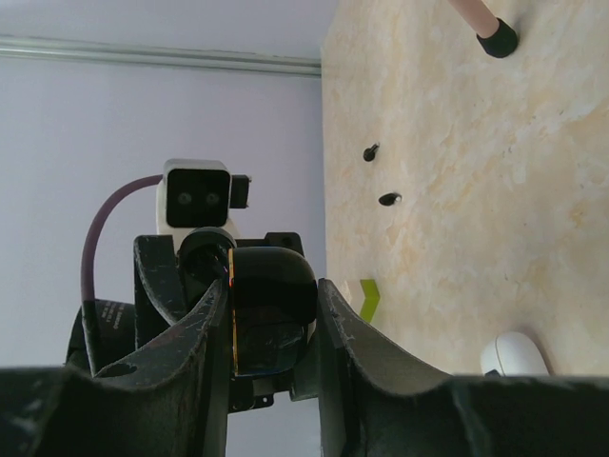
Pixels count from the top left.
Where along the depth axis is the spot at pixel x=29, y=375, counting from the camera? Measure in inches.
about 1.3 in

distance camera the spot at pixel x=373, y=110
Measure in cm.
about 56.1 cm

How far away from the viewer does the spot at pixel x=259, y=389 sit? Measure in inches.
about 8.9 in

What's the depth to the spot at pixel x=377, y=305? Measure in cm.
about 53.3 cm

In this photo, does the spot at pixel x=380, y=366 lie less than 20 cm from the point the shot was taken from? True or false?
true

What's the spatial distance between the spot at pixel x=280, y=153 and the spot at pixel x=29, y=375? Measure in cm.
about 87.2 cm

